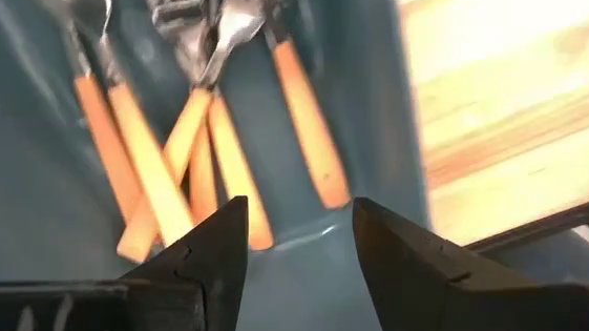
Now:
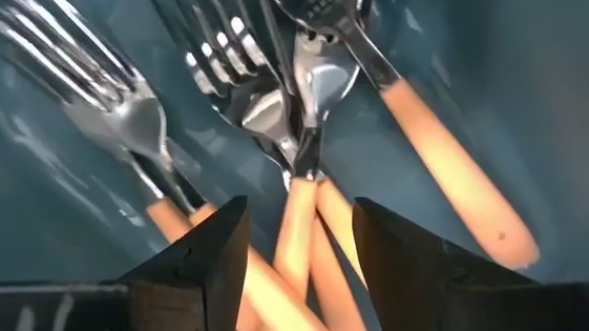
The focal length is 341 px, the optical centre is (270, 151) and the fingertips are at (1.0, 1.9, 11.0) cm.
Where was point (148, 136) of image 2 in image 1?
[94, 21]
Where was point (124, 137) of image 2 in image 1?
[74, 17]
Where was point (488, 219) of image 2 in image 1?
[322, 161]
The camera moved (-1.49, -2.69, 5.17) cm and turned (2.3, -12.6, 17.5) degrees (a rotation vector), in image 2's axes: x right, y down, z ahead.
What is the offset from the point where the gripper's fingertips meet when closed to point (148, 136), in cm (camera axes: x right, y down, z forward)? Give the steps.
Match in image 1: (94, 21)
Lens distortion: small
Without the rotation = (94, 21) rotated by (-2.3, 12.6, -17.5) degrees = (156, 89)
Disparity in y = 89 - 136 = -47 px
Pixels from centre = 89 - 151 = -62 px
Depth = (focal length · move down - pixels from centre · move ahead) / disparity = (341 · (-2.69) - (-62) · 5.17) / (-47) = (-917.29 - (-320.54)) / (-47) = -596.75 / (-47) = 12.7 cm
Right of the camera = (x - centre x) · depth / focal length = (148 - 270) · 12.7 / 341 = -4.5 cm
Down from the camera = (y - centre y) · depth / focal length = (136 - 151) · 12.7 / 341 = -0.6 cm
Offset = (right, down, depth) - fingertips = (-4.5, -0.6, 12.7) - (1.0, 1.9, 11.0) = (-5.5, -2.5, 1.7) cm
If I closed now, would that point be between the fingertips? no
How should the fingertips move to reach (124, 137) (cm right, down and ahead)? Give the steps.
Match in image 1: (74, 17)
Lens distortion: small
Without the rotation = (74, 17) rotated by (-2.3, 12.6, -17.5) degrees = (140, 92)
Disparity in y = 92 - 137 = -45 px
Pixels from centre = 92 - 151 = -59 px
Depth = (focal length · move down - pixels from centre · move ahead) / disparity = (341 · (-2.69) - (-59) · 5.17) / (-45) = (-917.29 - (-305.03)) / (-45) = -612.26 / (-45) = 13.6 cm
Right of the camera = (x - centre x) · depth / focal length = (124 - 270) · 13.6 / 341 = -5.8 cm
Down from the camera = (y - centre y) · depth / focal length = (137 - 151) · 13.6 / 341 = -0.6 cm
Offset = (right, down, depth) - fingertips = (-5.8, -0.6, 13.6) - (1.0, 1.9, 11.0) = (-6.8, -2.5, 2.6) cm
If I closed now, would that point be between the fingertips? no
